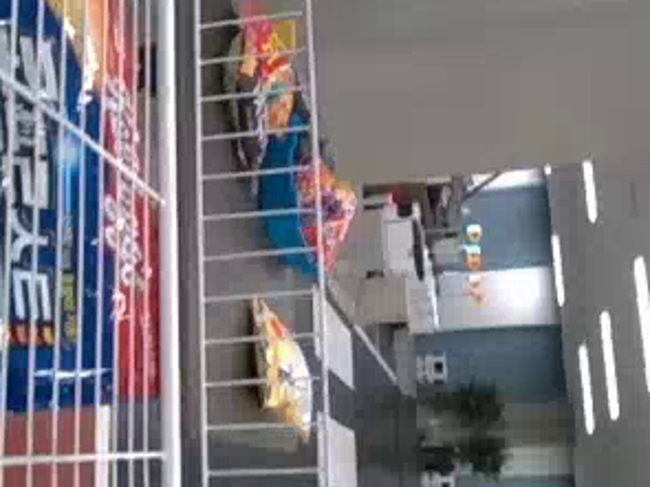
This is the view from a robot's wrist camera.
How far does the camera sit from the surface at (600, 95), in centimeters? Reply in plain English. The surface at (600, 95) lies at roughly 199.5 cm from the camera.
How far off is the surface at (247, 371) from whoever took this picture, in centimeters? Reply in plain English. The camera is separated from the surface at (247, 371) by 138.6 cm.
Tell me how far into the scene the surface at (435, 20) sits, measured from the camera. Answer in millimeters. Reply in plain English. Looking through the camera, the surface at (435, 20) is about 1763 mm away.
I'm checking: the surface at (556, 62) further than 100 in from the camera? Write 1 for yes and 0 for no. 0
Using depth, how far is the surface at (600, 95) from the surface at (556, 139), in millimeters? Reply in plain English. Measured in 3D, the distance from the surface at (600, 95) to the surface at (556, 139) is 188 mm.
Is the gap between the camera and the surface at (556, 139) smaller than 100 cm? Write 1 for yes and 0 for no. 0
